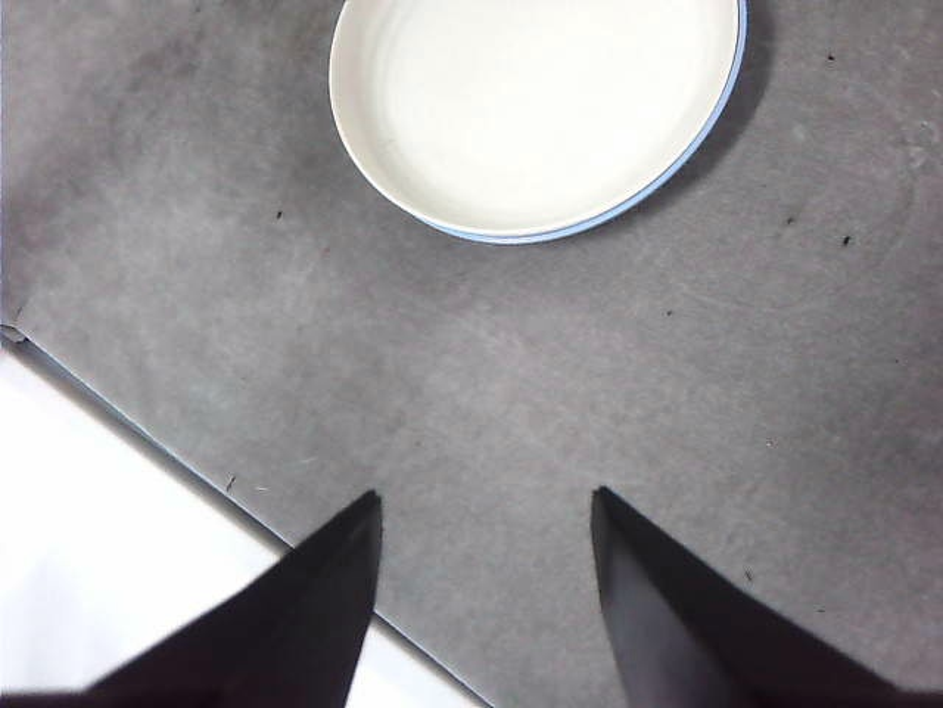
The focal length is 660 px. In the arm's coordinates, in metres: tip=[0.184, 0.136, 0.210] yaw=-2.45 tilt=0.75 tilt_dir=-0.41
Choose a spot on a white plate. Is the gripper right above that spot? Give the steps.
White plate: pixel (516, 121)
Spot straight below the gripper: (648, 534)
Offset right in the image ≈ -0.054 m
Offset up in the image ≈ 0.208 m
Image right, in the arm's axes = (cos(yaw), sin(yaw)) = (cos(-2.45), sin(-2.45)) = (-0.770, -0.638)
Image up, in the arm's axes = (-sin(yaw), cos(yaw)) = (0.638, -0.770)
Move = offset right × image right + offset up × image up = -0.054 × (-0.770, -0.638) + 0.208 × (0.638, -0.770) = (0.174, -0.126) m
Target = tip + move = (0.184, 0.136) + (0.174, -0.126) = (0.358, 0.010) m
Distance to move = √(0.174² + (-0.126)²) = 0.215 m
Lined up (within 0.02 m)? 0.215 ≥ 0.02, so no
